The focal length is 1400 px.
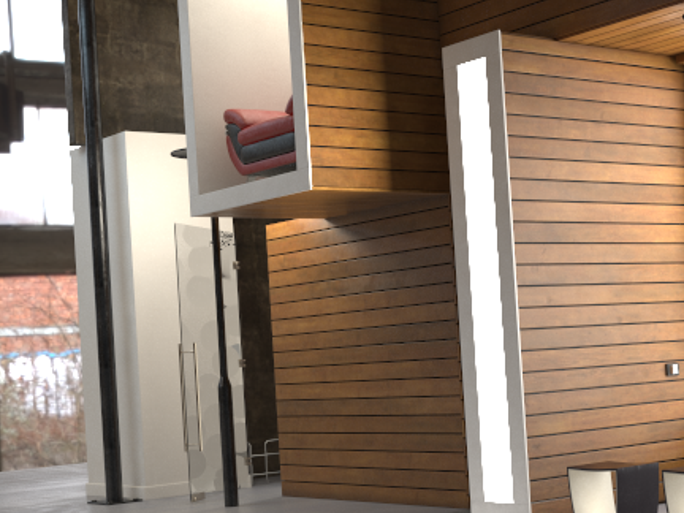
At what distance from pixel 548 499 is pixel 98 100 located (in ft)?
19.5

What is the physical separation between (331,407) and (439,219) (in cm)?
201

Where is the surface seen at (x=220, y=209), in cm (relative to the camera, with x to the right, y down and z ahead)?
(-85, -33, 1019)

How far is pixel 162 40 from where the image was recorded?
1368 cm

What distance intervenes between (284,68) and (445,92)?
7.12ft

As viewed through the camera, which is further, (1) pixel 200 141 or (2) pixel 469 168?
(1) pixel 200 141

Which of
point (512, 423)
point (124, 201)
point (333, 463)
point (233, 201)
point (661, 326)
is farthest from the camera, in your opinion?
point (124, 201)

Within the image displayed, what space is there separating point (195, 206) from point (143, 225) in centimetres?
216

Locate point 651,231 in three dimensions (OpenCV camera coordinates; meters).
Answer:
(2.09, -0.17, 9.34)

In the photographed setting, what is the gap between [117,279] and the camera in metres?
12.7

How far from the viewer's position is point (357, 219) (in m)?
10.8

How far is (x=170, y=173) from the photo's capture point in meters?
12.7

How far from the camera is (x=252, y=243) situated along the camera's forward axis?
1403cm

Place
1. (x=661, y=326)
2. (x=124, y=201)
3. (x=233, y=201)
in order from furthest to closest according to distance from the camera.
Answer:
(x=124, y=201), (x=233, y=201), (x=661, y=326)

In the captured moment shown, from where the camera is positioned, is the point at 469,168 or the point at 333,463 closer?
the point at 469,168

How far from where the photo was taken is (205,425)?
12002 mm

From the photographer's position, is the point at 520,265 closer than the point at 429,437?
Yes

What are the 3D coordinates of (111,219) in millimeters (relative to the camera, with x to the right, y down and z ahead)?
(-2025, -323, 12775)

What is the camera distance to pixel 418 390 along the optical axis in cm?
1020

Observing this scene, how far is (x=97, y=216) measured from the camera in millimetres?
12454

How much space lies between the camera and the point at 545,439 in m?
8.62

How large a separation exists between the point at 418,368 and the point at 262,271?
13.6 feet

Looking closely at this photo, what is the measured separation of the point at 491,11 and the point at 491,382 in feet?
8.37
